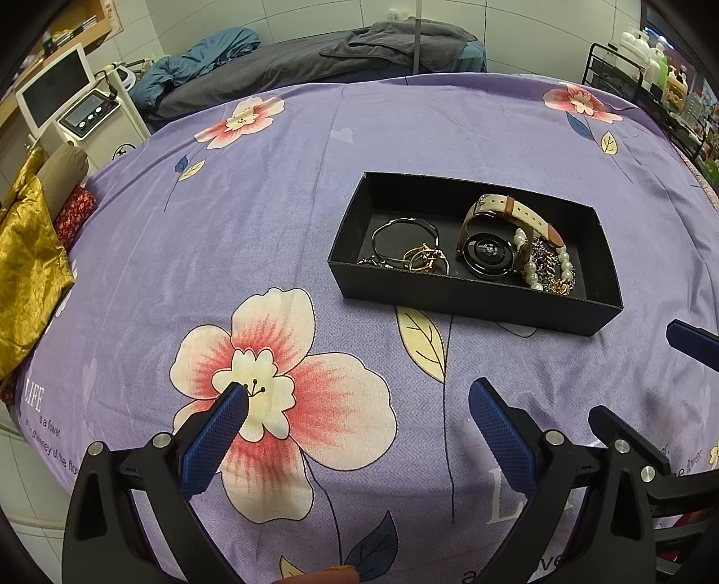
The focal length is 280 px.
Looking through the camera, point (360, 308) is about 193 mm away.
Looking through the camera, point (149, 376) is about 177 mm away.
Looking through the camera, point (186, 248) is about 243 mm away.
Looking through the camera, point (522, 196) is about 175 mm away.
